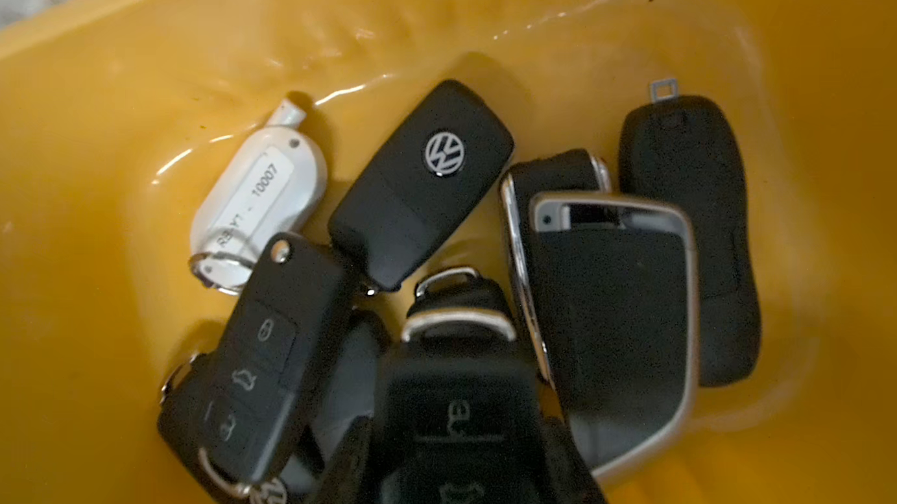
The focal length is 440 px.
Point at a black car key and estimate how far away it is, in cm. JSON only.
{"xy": [460, 492], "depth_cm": 6.9}
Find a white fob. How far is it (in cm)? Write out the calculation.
Pixel: (260, 196)
Edges: (203, 281), (306, 137)
Apparent size = sqrt((306 - 203)^2 + (281 - 137)^2) = 177 px
True size: about 5.2 cm
Depth = focal length * true size / apparent size = 440 * 5.2 / 177 = 12.9 cm
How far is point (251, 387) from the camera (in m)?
0.12
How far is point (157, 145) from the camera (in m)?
0.14
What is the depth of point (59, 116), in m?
0.11
